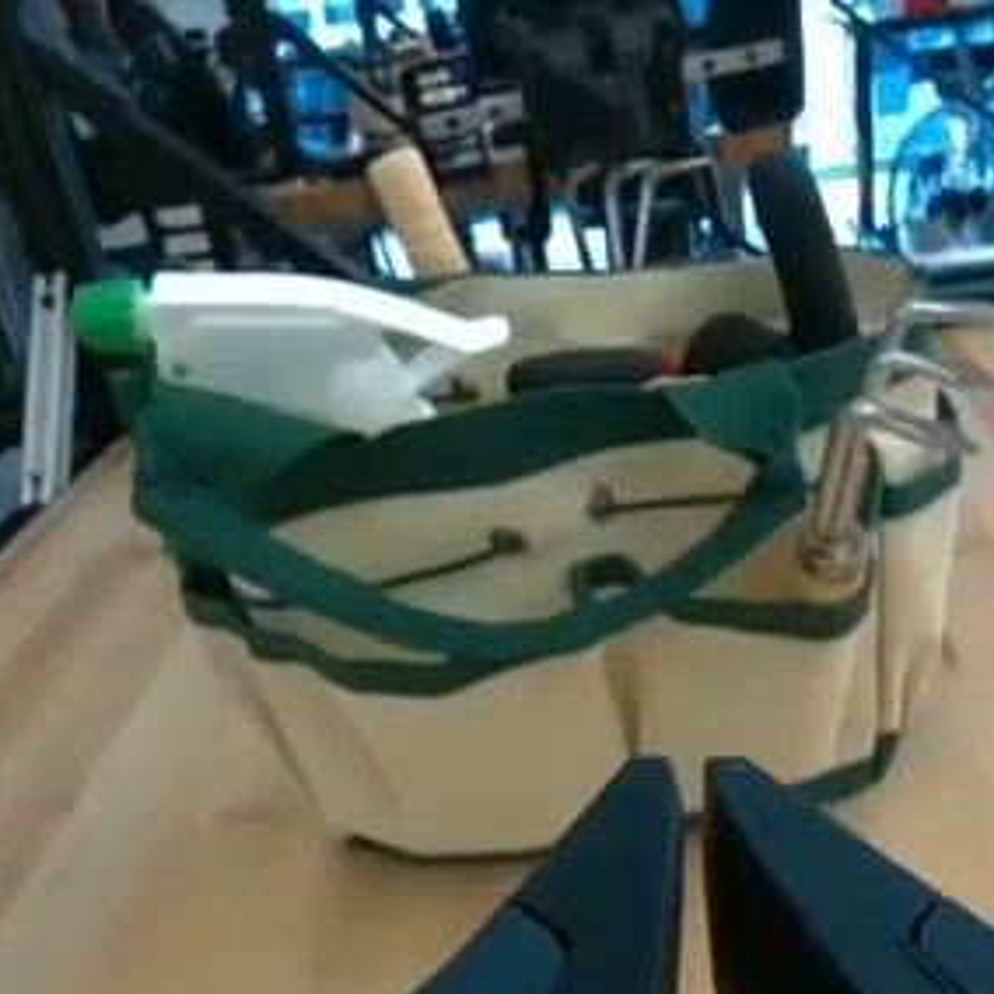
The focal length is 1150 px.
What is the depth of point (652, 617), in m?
0.259
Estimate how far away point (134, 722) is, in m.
0.431
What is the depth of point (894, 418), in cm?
25.6
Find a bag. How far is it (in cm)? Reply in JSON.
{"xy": [509, 600], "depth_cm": 25.6}
